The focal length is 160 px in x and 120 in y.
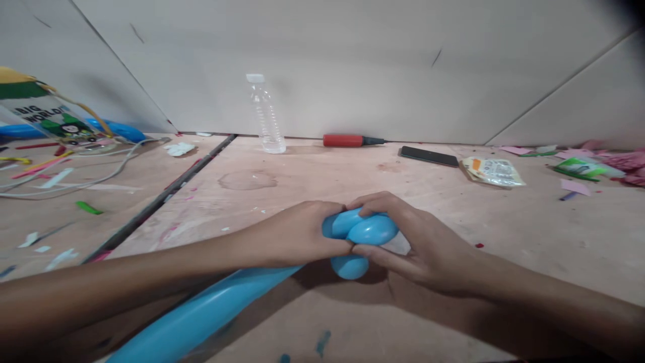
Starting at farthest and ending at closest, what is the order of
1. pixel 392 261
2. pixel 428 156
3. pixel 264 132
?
pixel 428 156
pixel 264 132
pixel 392 261

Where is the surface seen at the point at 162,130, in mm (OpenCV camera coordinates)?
(-523, -203, 509)

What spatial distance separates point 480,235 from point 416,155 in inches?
12.74

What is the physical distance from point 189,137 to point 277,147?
29.4cm

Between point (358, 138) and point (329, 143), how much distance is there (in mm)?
92

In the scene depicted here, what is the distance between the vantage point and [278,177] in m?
0.37

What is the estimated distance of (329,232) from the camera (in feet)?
0.59

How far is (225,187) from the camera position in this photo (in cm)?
33.4

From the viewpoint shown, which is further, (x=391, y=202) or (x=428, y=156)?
(x=428, y=156)

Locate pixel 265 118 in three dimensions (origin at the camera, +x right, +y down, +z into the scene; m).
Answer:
(-0.151, -0.190, 0.381)

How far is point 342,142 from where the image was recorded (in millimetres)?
504

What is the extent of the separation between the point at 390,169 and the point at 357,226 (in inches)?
12.26

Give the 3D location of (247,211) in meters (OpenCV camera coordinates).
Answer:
(-0.145, 0.076, 0.287)

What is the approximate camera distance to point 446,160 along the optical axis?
1.640 feet

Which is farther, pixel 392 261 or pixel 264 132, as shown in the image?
pixel 264 132

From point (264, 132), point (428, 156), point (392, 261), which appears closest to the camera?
point (392, 261)

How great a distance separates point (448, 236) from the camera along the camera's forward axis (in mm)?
151

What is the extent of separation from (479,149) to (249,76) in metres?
0.77

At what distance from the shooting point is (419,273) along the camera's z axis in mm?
143

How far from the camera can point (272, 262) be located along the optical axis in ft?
0.45

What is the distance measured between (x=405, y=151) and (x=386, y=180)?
209mm

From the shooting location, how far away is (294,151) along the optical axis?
47.6 cm
